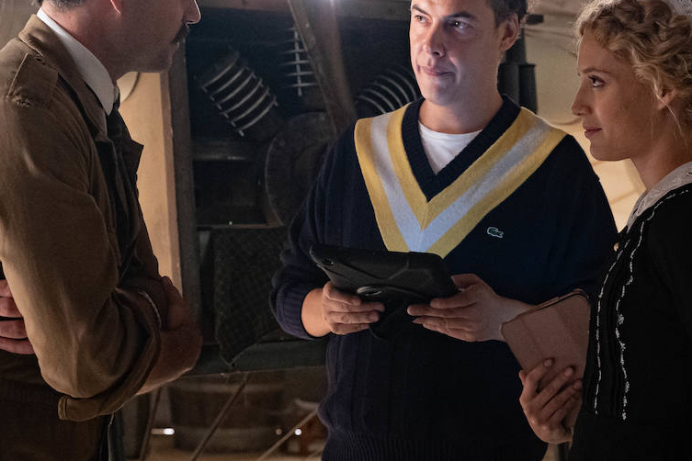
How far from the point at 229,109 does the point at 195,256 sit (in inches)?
12.9

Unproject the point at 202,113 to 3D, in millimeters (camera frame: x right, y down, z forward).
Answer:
(-306, -251, 2598)

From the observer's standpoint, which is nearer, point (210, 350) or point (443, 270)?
point (443, 270)

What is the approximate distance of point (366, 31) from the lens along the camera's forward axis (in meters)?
2.69

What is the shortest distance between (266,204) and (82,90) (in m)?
1.06

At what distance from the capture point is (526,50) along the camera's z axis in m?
3.19

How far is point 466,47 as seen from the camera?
70.3 inches

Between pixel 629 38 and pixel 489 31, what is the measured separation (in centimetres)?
39

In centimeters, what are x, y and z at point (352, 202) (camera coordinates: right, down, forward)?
(1, -4, 184)

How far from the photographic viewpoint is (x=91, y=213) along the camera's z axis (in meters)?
1.45

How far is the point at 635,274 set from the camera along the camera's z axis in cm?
136

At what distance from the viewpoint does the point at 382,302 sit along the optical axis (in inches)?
67.6

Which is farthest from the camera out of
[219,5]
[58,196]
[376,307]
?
[219,5]

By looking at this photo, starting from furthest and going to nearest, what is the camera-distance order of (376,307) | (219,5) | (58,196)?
(219,5), (376,307), (58,196)

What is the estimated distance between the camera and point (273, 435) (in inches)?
279

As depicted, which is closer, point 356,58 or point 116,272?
point 116,272

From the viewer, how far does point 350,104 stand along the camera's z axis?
2.51 m

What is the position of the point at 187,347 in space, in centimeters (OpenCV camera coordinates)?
(-21, 16, 164)

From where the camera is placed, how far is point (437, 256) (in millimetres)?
1544

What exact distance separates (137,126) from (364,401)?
1487 millimetres

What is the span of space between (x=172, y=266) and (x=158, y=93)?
1.71 ft

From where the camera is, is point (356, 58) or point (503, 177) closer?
point (503, 177)

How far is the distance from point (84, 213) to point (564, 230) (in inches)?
27.4
